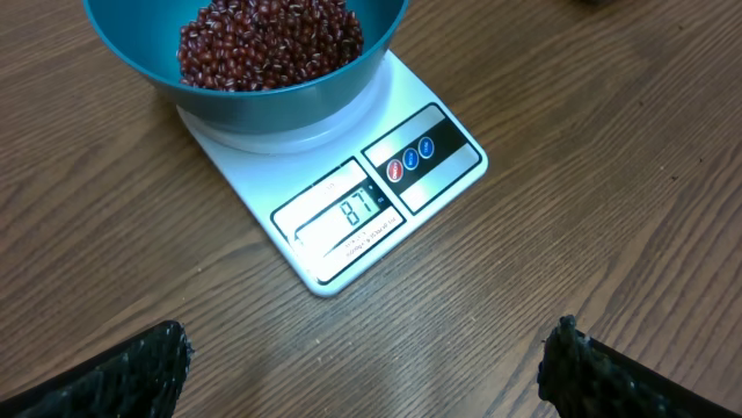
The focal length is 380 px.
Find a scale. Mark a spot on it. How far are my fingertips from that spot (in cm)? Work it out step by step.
Where the fingertips would meet: pixel (369, 343), depth ~ 9.5 cm
Scale: pixel (341, 181), depth ~ 24.3 cm
Ahead = object depth - fingertip depth = 24.3 - 9.5 = 14.8 cm
Right of the fingertips ~ -1.9 cm
Down from the fingertips ~ -5.2 cm
Distance = sqrt(ahead**2 + right**2 + down**2) = sqrt(14.8**2 + (-1.9)**2 + (-5.2)**2) = 15.8 cm
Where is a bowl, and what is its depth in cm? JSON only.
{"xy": [137, 24], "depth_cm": 21.1}
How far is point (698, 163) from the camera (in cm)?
29.2
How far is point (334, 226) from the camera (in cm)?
23.4
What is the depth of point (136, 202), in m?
0.250
